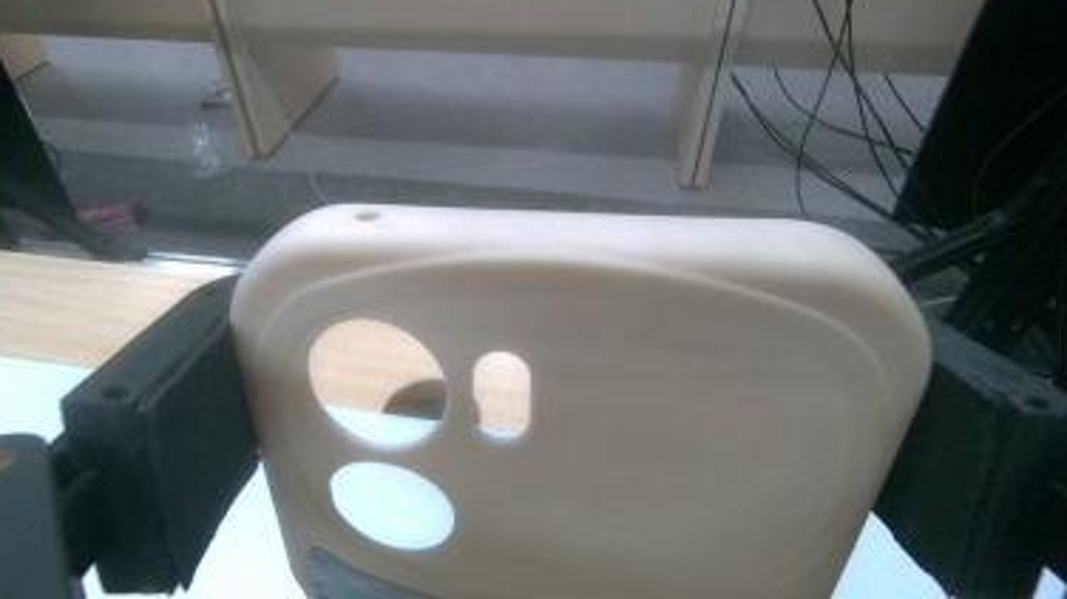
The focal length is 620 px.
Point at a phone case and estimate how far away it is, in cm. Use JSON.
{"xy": [585, 387], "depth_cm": 7.2}
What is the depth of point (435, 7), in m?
1.430
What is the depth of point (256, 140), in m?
1.727
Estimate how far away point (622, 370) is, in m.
0.070
